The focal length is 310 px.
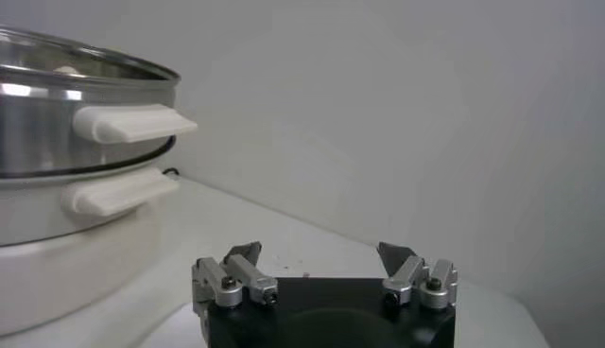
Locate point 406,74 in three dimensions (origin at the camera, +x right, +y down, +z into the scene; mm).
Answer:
(150, -152, 464)

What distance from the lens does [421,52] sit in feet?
1.48

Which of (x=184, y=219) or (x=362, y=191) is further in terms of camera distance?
(x=362, y=191)

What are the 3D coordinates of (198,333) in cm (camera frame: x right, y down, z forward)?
(-9.9, 14.5, 28.3)

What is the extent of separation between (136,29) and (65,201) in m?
0.48

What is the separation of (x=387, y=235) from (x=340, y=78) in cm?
27.6

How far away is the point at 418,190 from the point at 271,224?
25.2 centimetres

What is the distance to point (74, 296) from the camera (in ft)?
0.89

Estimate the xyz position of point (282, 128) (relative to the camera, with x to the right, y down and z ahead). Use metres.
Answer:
(-0.042, -0.083, 0.543)

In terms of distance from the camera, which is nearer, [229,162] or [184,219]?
[184,219]

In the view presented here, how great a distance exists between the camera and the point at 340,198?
1.782 feet

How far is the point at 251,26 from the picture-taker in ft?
1.70

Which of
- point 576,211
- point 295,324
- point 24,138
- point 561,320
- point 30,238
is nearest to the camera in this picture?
point 295,324

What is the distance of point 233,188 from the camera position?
60.1 centimetres

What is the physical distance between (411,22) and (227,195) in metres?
0.43

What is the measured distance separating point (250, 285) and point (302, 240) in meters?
0.37

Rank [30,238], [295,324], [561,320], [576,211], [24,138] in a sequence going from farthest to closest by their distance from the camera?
[561,320], [576,211], [30,238], [24,138], [295,324]

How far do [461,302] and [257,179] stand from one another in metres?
0.39

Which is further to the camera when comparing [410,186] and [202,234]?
[410,186]

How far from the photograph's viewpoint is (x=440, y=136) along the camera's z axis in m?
0.47

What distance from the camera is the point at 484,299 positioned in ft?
1.59

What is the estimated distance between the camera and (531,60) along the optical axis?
414 mm

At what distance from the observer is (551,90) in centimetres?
41.6
